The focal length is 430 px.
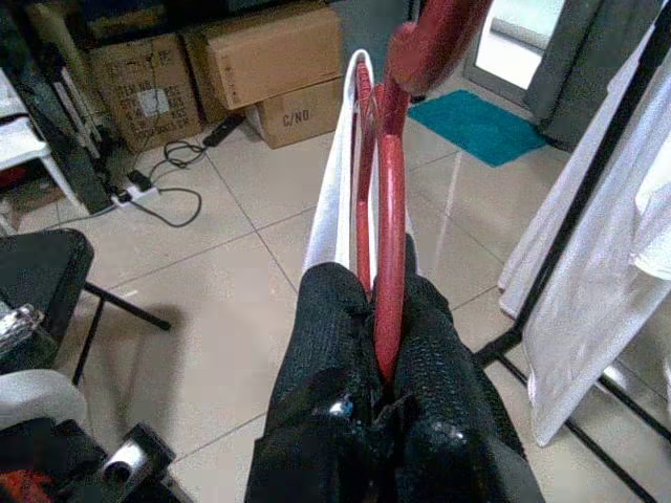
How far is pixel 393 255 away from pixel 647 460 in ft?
3.386

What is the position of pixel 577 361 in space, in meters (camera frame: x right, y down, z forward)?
(0.401, 0.192, 0.709)

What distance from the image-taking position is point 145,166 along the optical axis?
62.08 inches

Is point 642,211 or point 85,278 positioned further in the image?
point 85,278

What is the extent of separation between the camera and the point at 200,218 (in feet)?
4.383

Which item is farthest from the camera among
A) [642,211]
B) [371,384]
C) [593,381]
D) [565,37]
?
[565,37]

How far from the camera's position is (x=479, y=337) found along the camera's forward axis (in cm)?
100.0

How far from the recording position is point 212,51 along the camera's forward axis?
52.07 inches

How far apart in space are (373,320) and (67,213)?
164.9cm

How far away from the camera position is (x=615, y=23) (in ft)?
3.748

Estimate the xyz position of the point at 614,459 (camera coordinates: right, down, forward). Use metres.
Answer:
(0.536, 0.411, 0.823)

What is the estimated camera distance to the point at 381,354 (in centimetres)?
6.7

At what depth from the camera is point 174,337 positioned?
3.437ft

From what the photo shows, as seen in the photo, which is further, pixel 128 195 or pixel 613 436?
pixel 128 195

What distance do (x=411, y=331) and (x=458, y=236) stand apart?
47.52 inches

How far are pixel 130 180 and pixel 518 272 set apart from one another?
50.51 inches

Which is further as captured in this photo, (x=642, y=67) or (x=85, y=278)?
(x=85, y=278)

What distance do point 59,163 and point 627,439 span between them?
1.638m

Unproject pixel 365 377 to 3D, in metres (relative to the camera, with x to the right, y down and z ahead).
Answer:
(0.004, 0.019, 0.062)

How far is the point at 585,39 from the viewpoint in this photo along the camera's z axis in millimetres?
1227

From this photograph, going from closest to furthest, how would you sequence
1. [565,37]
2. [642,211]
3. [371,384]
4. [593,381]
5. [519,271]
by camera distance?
1. [371,384]
2. [642,211]
3. [593,381]
4. [519,271]
5. [565,37]

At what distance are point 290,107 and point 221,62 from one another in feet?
0.886

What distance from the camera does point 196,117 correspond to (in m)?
1.647
